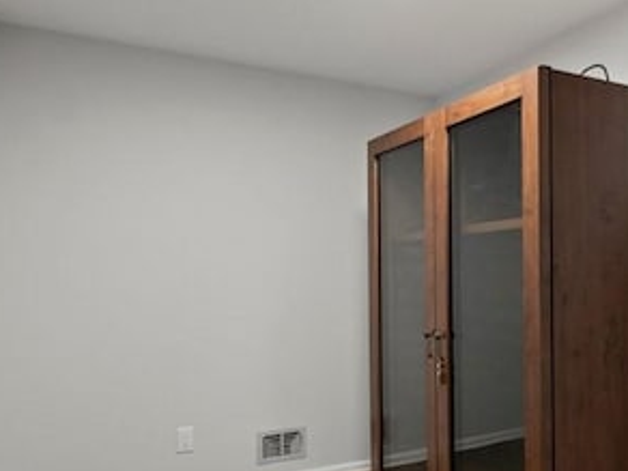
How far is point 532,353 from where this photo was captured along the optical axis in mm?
2074

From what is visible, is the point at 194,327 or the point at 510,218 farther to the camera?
the point at 194,327

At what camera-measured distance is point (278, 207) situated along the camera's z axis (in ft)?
12.8

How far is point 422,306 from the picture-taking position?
2.83 metres

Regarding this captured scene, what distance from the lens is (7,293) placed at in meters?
3.43

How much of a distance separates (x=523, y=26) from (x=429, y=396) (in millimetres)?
1818

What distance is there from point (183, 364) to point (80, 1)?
177 cm

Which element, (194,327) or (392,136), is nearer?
(392,136)

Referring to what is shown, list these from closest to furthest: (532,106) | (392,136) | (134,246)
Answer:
(532,106)
(392,136)
(134,246)

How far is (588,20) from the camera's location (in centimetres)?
293

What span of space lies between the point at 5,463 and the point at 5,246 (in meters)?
1.02

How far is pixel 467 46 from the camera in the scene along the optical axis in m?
3.40

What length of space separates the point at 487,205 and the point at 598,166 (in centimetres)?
45

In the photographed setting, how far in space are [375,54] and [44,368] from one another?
7.48 ft

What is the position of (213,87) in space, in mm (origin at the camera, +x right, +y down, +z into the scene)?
(-500, -790, 3810)

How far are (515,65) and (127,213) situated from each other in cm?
218

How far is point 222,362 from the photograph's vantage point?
3.71 m

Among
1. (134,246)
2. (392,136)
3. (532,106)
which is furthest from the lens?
(134,246)

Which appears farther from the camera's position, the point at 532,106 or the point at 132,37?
the point at 132,37

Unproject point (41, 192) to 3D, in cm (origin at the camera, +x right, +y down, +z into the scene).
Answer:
(-126, -19, 352)

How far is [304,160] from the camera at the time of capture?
3958 millimetres

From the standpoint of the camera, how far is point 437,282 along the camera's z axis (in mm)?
2662

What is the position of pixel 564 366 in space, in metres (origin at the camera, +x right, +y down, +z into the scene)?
(0.84, 0.44, 2.05)
